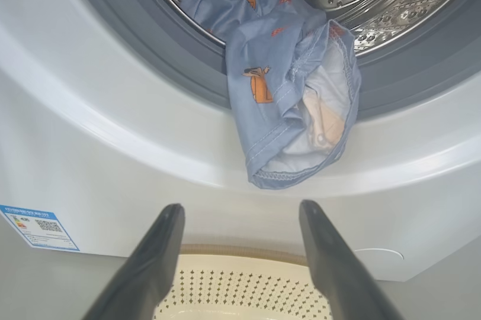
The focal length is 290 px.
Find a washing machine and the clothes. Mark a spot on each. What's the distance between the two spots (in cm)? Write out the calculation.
Washing machine: pixel (48, 129), depth ~ 21.8 cm
Clothes: pixel (287, 89), depth ~ 19.5 cm
Difference in the image plane ~ 18.1 cm
Depth difference = 21.8 - 19.5 = 2.3 cm
Distance = sqrt(difference in the image plane**2 + depth difference**2) = sqrt(18.1**2 + 2.3**2) = 18.2 cm
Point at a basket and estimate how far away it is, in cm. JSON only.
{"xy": [239, 319], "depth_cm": 39.2}
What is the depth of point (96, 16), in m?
0.17
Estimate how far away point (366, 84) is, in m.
0.21
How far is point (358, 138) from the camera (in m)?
0.24
